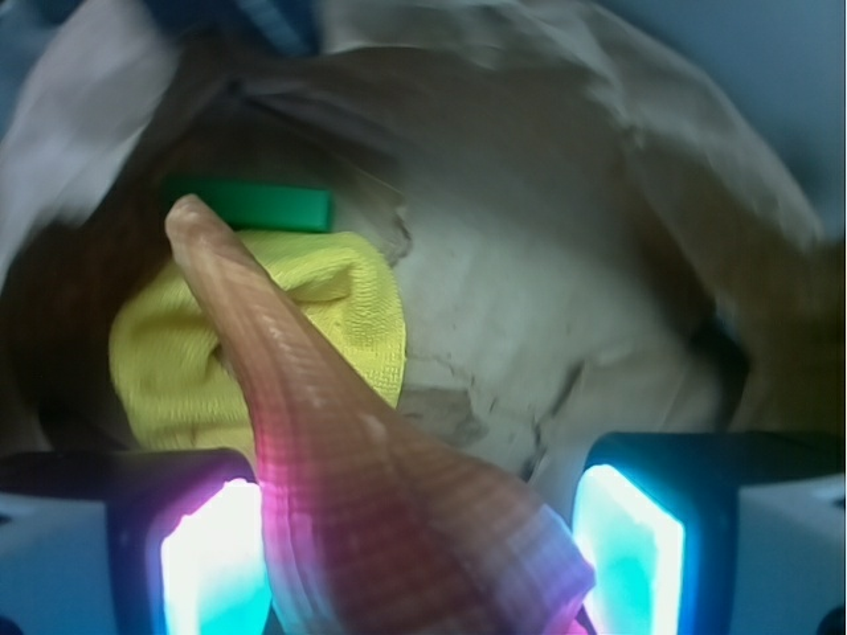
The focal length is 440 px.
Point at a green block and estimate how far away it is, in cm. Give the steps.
Location: (253, 205)
Edge pixels: (163, 197), (333, 214)
Size in pixels = √((333 - 163)² + (214 - 197)²) = 171 px
True size ≈ 6.5 cm
Distance from the camera = focal length · true size / size in pixels = 440 · 6.5 / 171 = 16.7 cm
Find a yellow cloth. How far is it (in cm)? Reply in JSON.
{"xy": [174, 357], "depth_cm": 15.1}
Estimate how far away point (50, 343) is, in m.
0.173
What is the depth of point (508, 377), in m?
0.201
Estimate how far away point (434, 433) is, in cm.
19.6
